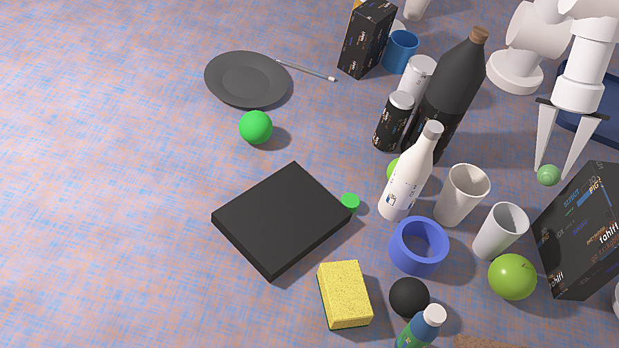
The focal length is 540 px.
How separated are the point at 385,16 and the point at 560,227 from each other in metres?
0.556

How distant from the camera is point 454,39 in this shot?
1442 millimetres

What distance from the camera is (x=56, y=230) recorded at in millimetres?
894

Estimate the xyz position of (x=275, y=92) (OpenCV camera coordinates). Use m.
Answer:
(-0.073, -0.177, 1.176)

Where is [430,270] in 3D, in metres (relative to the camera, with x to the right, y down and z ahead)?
(0.210, 0.168, 0.948)

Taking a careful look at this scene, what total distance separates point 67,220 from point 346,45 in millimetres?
689

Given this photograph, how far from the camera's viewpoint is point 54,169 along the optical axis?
96.7 centimetres

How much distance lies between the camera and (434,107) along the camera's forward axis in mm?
1016

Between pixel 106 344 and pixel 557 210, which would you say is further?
pixel 557 210

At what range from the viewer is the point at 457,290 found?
37.70 inches

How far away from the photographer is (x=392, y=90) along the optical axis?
126.5cm

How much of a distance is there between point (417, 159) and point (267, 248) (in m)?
0.292

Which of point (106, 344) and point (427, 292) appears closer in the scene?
point (106, 344)

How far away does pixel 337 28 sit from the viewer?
1.380 meters

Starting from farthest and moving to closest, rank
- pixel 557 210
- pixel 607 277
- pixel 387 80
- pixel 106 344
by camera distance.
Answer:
pixel 387 80 > pixel 557 210 > pixel 607 277 > pixel 106 344

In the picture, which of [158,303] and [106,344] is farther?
[158,303]

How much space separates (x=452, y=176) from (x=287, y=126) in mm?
351

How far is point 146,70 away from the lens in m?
1.164

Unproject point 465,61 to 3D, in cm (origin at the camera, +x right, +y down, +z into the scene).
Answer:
(27.1, -19.4, 94.0)

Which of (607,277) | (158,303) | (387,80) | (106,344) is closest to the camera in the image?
(106,344)

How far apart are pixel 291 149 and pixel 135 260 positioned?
377mm

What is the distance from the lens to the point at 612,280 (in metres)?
1.031

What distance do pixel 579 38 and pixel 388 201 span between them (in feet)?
1.348
